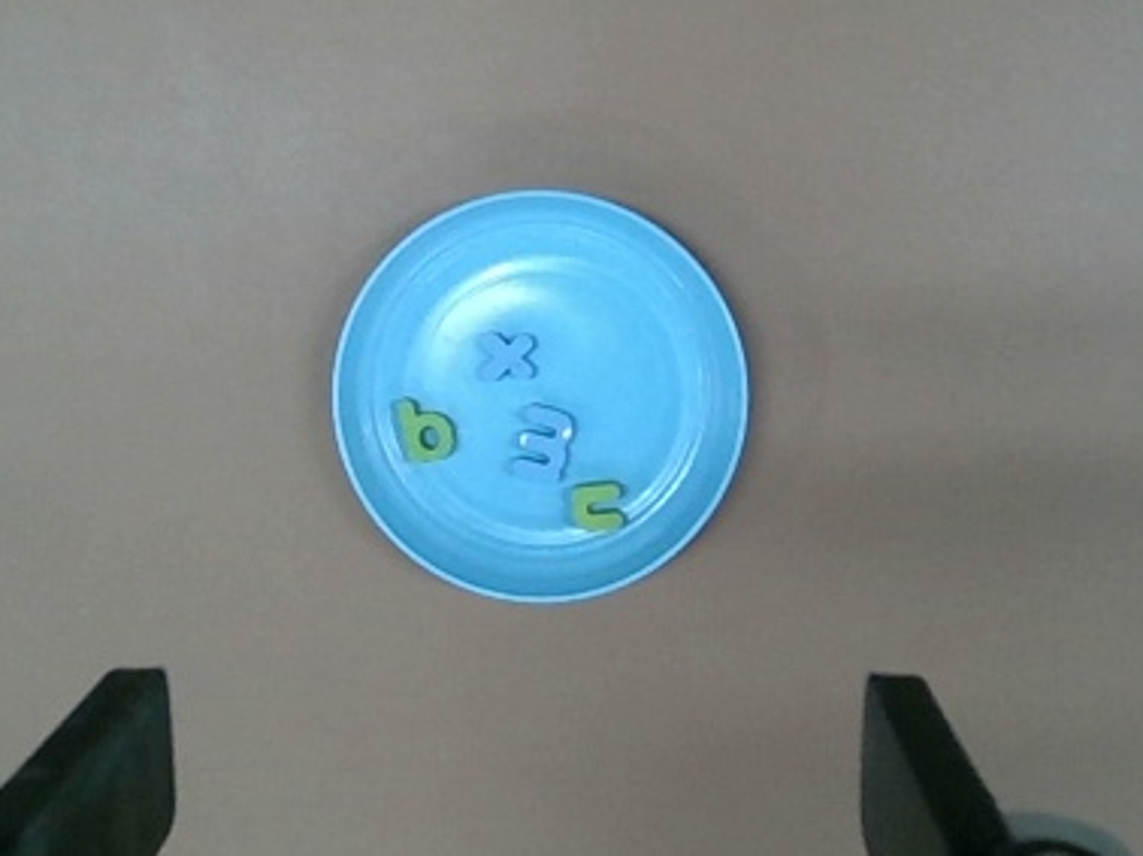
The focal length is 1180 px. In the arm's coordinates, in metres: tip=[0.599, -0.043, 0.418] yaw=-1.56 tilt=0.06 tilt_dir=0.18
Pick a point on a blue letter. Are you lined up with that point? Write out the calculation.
Blue letter: pixel (542, 446)
Spot straight below the gripper: (581, 401)
Gap right in the image: about -0.019 m
Gap up in the image: about -0.022 m
Image right, in the arm's axes = (cos(yaw), sin(yaw)) = (cos(-1.56), sin(-1.56)) = (0.011, -1.000)
Image up, in the arm's axes = (-sin(yaw), cos(yaw)) = (1.000, 0.011)
Move = gap right * image right + gap up * image up = -0.019 * (0.011, -1.000) + (-0.022) * (1.000, 0.011) = (-0.022, 0.019) m
New position = tip + move = (0.599, -0.043) + (-0.022, 0.019) = (0.577, -0.024) m
Distance to move = sqrt((-0.022)^2 + 0.019^2) = 0.029 m
Lined up (within 0.02 m)? 0.029 >= 0.02, so no
